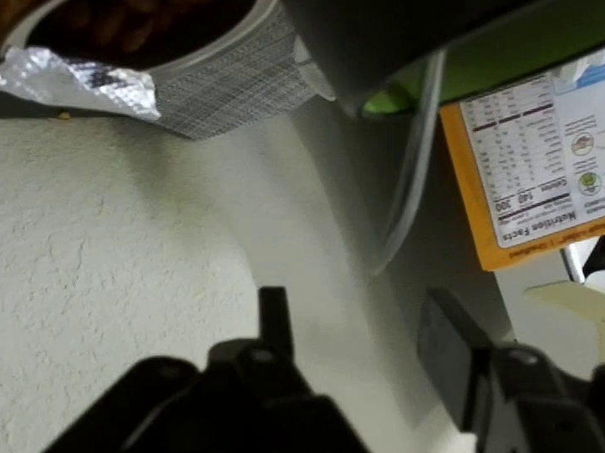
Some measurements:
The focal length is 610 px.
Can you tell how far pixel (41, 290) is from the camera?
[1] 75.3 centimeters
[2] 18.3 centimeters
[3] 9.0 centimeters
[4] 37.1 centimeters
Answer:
[4]
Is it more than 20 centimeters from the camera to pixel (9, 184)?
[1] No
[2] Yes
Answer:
[2]
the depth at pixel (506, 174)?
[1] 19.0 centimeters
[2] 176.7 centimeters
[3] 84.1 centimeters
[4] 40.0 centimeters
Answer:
[4]
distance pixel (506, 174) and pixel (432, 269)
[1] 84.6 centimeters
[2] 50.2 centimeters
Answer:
[2]
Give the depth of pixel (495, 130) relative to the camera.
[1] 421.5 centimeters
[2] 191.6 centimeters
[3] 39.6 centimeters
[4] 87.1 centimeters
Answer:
[3]
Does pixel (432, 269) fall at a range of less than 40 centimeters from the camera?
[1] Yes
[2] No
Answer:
[2]
